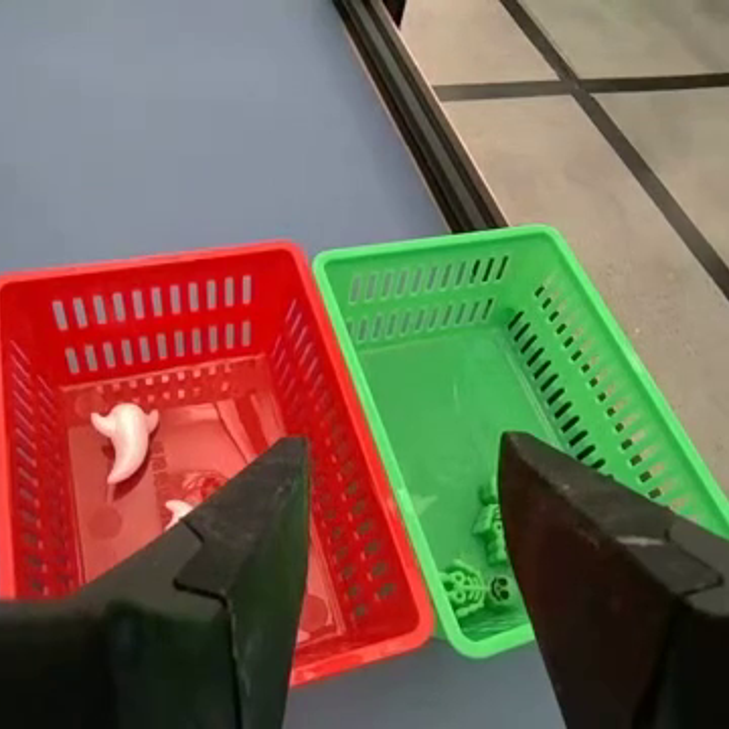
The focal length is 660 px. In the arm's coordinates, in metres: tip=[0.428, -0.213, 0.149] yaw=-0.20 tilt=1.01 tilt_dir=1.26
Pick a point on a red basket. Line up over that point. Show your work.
Red basket: at (179, 438)
Where the gripper would land: (295, 671)
Error right in the image: about -0.051 m
Error up in the image: about 0.085 m
Image right, in the arm's axes = (cos(yaw), sin(yaw)) = (cos(-0.20), sin(-0.20)) = (0.980, -0.199)
Image up, in the arm's axes = (-sin(yaw), cos(yaw)) = (0.199, 0.980)
Move = error right * image right + error up * image up = -0.051 * (0.980, -0.199) + 0.085 * (0.199, 0.980) = (-0.033, 0.093) m
Goal = tip + move = (0.428, -0.213) + (-0.033, 0.093) = (0.395, -0.120) m
Length of the move = sqrt((-0.033)^2 + 0.093^2) = 0.099 m
Lined up before moving (within 0.02 m)? 0.099 >= 0.02, so no
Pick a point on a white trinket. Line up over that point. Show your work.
White trinket: at (124, 438)
Where the gripper would land: (295, 671)
Error right in the image: about -0.070 m
Error up in the image: about 0.077 m
Image right, in the arm's axes = (cos(yaw), sin(yaw)) = (cos(-0.20), sin(-0.20)) = (0.980, -0.199)
Image up, in the arm's axes = (-sin(yaw), cos(yaw)) = (0.199, 0.980)
Move = error right * image right + error up * image up = -0.070 * (0.980, -0.199) + 0.077 * (0.199, 0.980) = (-0.053, 0.089) m
Goal = tip + move = (0.428, -0.213) + (-0.053, 0.089) = (0.375, -0.124) m
Length of the move = sqrt((-0.053)^2 + 0.089^2) = 0.104 m
Lined up before moving (within 0.02 m)? 0.104 >= 0.02, so no
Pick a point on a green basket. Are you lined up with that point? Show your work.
Green basket: at (523, 385)
Where the gripper would land: (295, 671)
Error right in the image: about 0.099 m
Error up in the image: about 0.124 m
Image right, in the arm's axes = (cos(yaw), sin(yaw)) = (cos(-0.20), sin(-0.20)) = (0.980, -0.199)
Image up, in the arm's axes = (-sin(yaw), cos(yaw)) = (0.199, 0.980)
Move = error right * image right + error up * image up = 0.099 * (0.980, -0.199) + 0.124 * (0.199, 0.980) = (0.122, 0.102) m
Goal = tip + move = (0.428, -0.213) + (0.122, 0.102) = (0.550, -0.111) m
Length of the move = sqrt(0.122^2 + 0.102^2) = 0.159 m
Lined up (within 0.02 m)? 0.159 >= 0.02, so no
